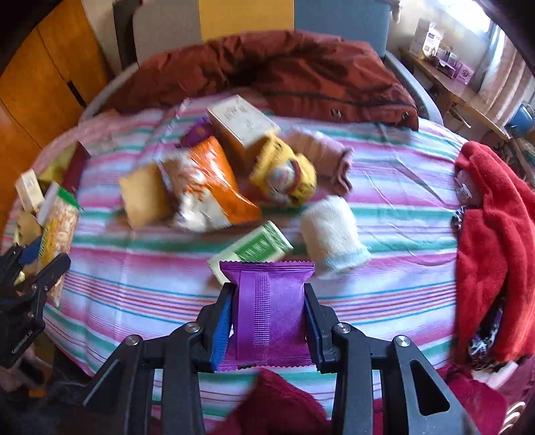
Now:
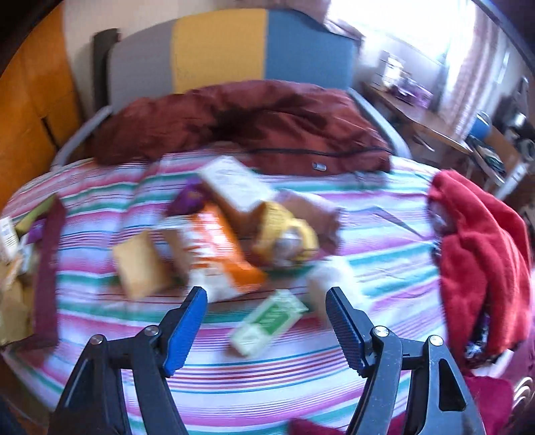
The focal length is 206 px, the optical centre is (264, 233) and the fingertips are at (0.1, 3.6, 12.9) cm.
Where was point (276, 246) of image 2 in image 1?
[272, 177]
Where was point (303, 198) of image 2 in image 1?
[311, 136]
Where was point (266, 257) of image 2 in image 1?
[263, 190]
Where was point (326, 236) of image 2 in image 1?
[336, 179]
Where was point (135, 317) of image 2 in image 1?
[133, 245]
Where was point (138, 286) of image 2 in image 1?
[136, 214]
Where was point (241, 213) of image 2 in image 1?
[243, 148]
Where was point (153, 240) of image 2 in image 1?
[156, 172]
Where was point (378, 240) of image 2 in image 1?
[393, 194]
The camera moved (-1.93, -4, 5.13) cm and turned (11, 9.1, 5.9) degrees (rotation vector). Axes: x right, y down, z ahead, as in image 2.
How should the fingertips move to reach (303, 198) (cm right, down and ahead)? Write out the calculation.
Same point in image 1: (311, 136)
Lens distortion: too large to triangulate
Estimated depth ≈ 24.3 cm
Right of the camera = (x - centre x) * depth / focal length = (303 - 264) * 24.3 / 206 = 4.6 cm
Down from the camera = (y - centre y) * depth / focal length = (198 - 233) * 24.3 / 206 = -4.1 cm
Offset = (right, down, depth) - fingertips = (4.6, -4.1, 24.3) - (0.1, 3.6, 12.9) = (4.5, -7.7, 11.4) cm
Would closing now pinch that exact spot? no
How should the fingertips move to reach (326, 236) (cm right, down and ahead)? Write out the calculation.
Same point in image 1: (336, 179)
Lens distortion: too large to triangulate
Estimated depth ≈ 25.1 cm
Right of the camera ≈ 7.8 cm
Down from the camera ≈ 0.4 cm
Offset = (right, down, depth) - fingertips = (7.8, 0.4, 25.1) - (0.1, 3.6, 12.9) = (7.7, -3.2, 12.2) cm
Would closing now pinch that exact spot? no
